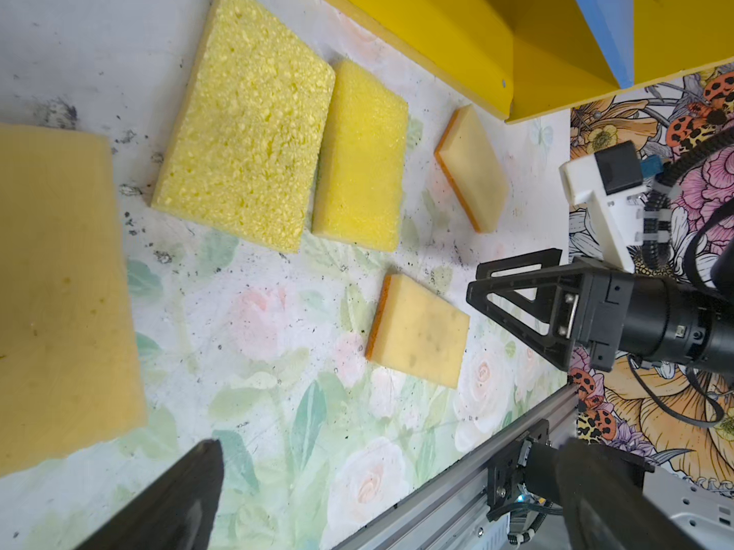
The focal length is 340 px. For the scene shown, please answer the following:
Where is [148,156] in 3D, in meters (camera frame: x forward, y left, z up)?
(0.174, 0.105, 0.054)

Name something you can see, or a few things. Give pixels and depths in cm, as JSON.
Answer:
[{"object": "tan sponge", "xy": [473, 166], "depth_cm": 35.1}]

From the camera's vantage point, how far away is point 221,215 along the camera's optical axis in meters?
0.182

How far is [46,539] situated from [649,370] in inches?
32.60

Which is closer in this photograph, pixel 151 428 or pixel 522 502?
pixel 151 428

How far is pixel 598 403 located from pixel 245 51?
82.5 cm

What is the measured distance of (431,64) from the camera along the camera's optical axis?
0.316 meters

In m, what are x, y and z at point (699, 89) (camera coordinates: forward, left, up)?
(0.572, -0.607, 0.315)

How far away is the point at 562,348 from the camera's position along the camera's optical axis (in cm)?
21.9

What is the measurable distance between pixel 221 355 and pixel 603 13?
1.152 feet

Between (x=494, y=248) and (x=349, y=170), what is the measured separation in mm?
266

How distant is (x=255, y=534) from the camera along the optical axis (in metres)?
0.216

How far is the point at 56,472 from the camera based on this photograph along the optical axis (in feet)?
0.511

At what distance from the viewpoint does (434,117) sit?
33.5 cm

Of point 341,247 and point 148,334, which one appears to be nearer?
point 148,334

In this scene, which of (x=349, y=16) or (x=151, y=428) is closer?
(x=151, y=428)

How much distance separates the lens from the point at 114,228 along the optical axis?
149 mm

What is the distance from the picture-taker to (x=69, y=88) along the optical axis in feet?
0.506
